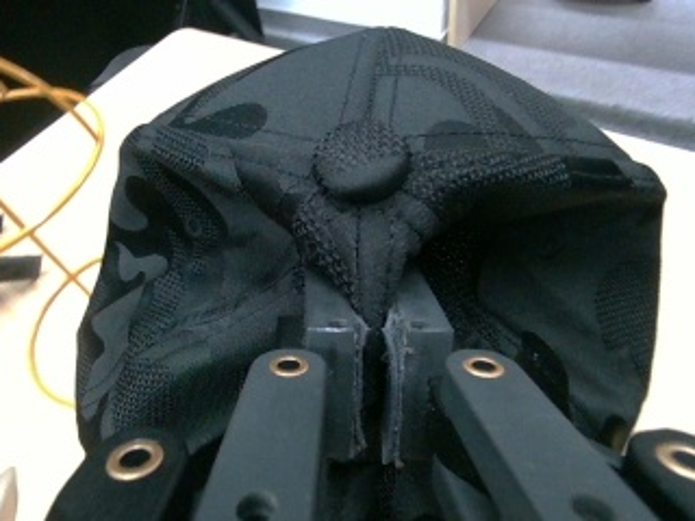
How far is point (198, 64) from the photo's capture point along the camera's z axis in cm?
62.7

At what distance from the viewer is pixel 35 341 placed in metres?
0.387

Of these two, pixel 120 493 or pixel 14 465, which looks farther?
pixel 14 465

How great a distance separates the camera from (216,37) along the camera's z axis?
0.665m

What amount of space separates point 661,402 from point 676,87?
1384 mm

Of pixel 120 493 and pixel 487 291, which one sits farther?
pixel 487 291

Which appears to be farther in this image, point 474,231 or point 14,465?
point 14,465

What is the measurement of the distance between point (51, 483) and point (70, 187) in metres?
0.314

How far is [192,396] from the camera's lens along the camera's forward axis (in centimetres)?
9.5

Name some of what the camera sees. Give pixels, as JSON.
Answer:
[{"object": "crown button", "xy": [359, 159]}]

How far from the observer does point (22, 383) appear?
36.4 cm

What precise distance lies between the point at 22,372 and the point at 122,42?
4.894ft

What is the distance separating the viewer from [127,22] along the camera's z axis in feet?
4.906

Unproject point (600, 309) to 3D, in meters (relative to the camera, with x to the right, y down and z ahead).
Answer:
(0.063, 0.012, 0.123)

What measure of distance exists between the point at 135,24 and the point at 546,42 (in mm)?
1350

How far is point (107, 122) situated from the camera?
564 millimetres

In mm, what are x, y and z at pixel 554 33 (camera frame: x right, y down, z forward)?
(678, -745, 1586)

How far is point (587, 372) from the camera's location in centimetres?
12.2
